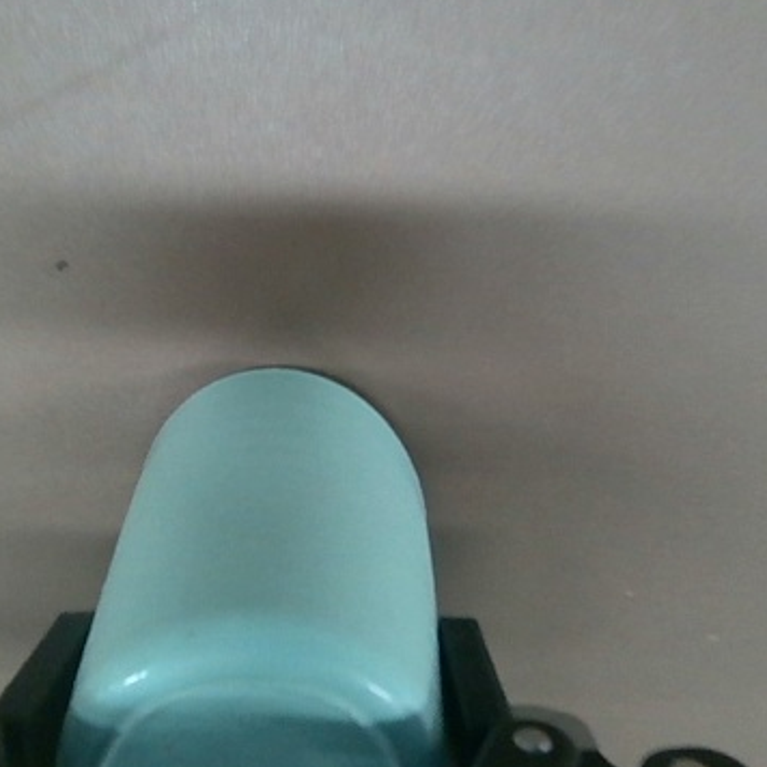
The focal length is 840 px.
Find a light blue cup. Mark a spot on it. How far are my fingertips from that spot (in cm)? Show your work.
Where the fingertips would meet: pixel (273, 658), depth ≈ 16.4 cm
Light blue cup: pixel (253, 722), depth ≈ 11.6 cm
Forward = object depth - fingertip depth = 11.6 - 16.4 = -4.8 cm
Right of the fingertips ≈ 0.0 cm
Down from the fingertips ≈ -0.8 cm
Total distance = sqrt(forward^2 + right^2 + down^2) = sqrt((-4.8)^2 + 0.0^2 + (-0.8)^2) = 4.9 cm
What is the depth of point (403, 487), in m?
0.172
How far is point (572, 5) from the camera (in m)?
0.170
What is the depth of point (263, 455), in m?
0.158
